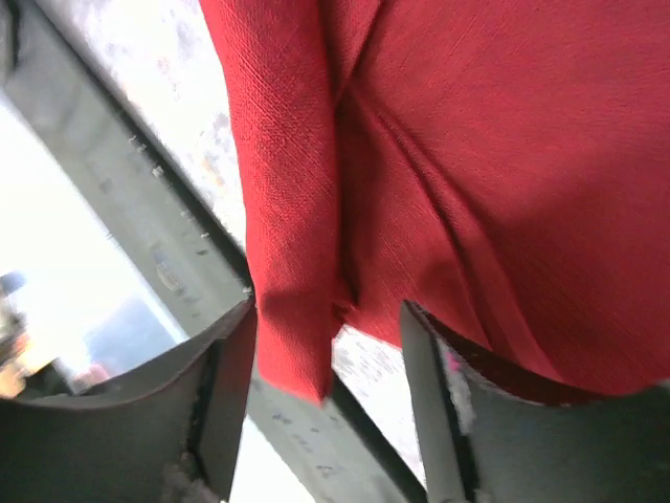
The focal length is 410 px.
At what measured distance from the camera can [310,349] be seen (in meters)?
0.154

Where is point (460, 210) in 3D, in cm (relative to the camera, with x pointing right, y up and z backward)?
(4.3, 1.5, -14.0)

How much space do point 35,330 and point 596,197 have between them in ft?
2.675

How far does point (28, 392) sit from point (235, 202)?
89.7 cm

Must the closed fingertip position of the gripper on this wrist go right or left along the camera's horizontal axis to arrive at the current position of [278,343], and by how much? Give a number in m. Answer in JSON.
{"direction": "left", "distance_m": 0.018}

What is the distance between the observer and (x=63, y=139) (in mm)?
298

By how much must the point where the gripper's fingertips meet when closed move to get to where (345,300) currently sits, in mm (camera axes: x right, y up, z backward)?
(8, 0, -30)

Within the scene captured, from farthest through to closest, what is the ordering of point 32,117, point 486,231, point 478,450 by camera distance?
point 32,117
point 486,231
point 478,450

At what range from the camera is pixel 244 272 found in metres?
0.251

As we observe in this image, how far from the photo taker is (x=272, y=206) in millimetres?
141

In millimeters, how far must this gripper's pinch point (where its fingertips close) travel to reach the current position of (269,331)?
24

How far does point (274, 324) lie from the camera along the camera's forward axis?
0.499 feet

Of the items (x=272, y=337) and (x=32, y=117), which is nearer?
(x=272, y=337)

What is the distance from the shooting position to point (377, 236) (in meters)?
0.164

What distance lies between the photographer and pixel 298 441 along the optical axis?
0.304 metres

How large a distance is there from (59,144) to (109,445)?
326 mm

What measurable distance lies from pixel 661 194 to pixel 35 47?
1.123ft

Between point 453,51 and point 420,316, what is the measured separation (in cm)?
8.0

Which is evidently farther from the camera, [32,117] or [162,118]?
[32,117]

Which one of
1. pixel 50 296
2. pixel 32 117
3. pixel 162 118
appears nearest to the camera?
pixel 162 118

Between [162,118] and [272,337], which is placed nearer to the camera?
[272,337]

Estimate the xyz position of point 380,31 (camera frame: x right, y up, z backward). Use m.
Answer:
(0.015, 0.072, -0.132)

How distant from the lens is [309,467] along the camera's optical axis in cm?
31.3

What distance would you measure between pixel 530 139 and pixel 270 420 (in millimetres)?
274

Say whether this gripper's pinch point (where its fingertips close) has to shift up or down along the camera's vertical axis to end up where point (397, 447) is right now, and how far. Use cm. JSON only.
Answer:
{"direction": "down", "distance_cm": 9.3}

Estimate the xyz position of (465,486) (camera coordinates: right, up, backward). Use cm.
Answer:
(2.5, -4.5, -7.8)

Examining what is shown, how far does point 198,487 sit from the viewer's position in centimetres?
8.3
